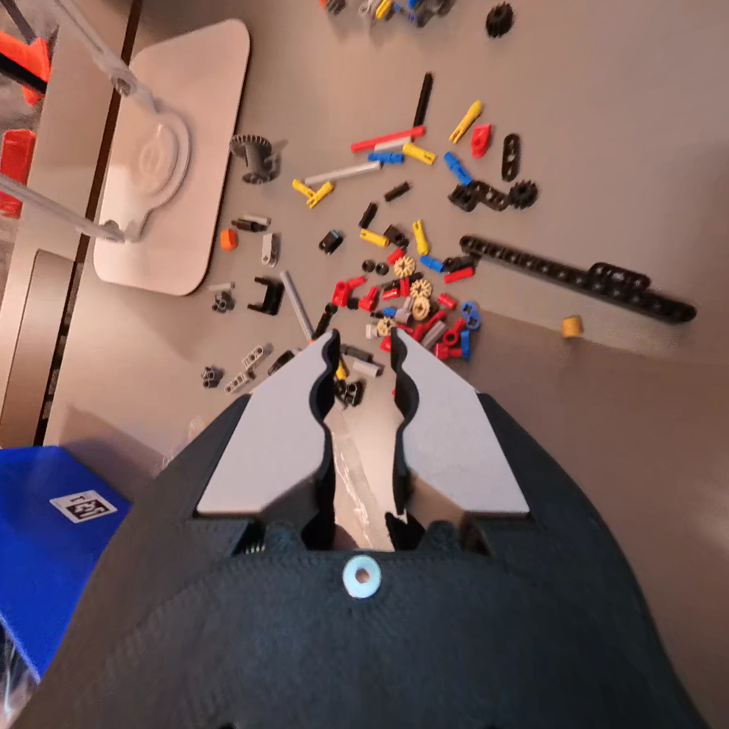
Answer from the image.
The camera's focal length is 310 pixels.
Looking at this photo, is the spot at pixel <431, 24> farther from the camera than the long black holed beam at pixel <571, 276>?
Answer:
yes
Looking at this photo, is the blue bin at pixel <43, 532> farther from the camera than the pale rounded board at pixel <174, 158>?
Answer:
no
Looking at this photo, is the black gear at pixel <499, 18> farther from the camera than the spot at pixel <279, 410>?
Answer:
yes
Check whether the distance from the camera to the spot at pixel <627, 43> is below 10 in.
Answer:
yes
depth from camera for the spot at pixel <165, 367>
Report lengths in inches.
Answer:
11 in, roughly.
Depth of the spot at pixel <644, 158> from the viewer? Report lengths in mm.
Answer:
The depth is 140 mm.
